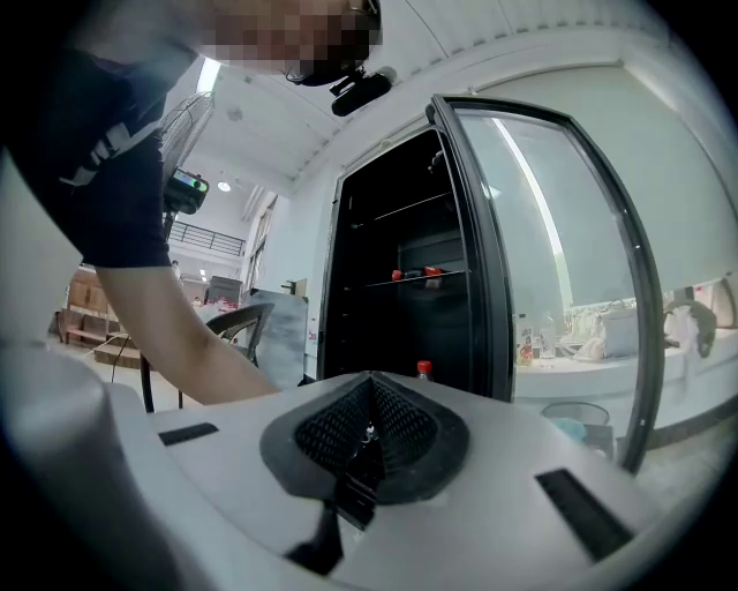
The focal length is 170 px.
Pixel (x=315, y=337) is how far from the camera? About 153.2 cm.
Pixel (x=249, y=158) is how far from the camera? About 206.1 cm.
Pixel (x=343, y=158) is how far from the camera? About 202.2 cm.
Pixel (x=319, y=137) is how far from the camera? About 191.3 cm.
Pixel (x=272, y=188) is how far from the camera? About 252.3 cm.
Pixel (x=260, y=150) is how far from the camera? About 196.5 cm.
